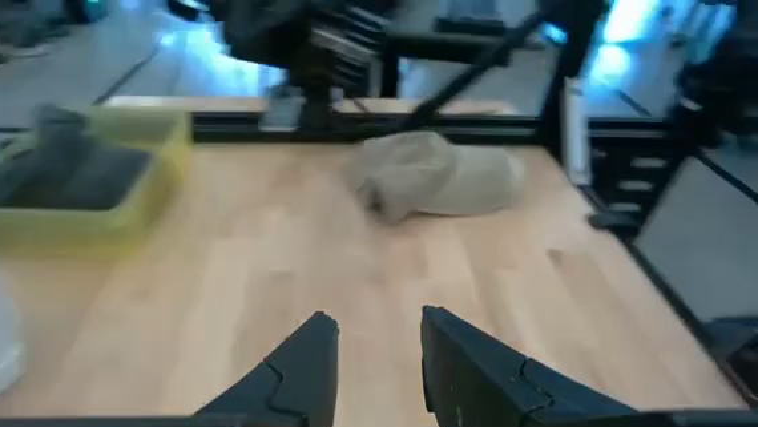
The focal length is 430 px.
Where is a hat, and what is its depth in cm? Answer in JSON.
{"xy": [414, 173], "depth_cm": 51.7}
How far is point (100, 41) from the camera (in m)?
3.747
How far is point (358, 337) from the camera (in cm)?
39.4
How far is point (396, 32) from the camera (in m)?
0.946
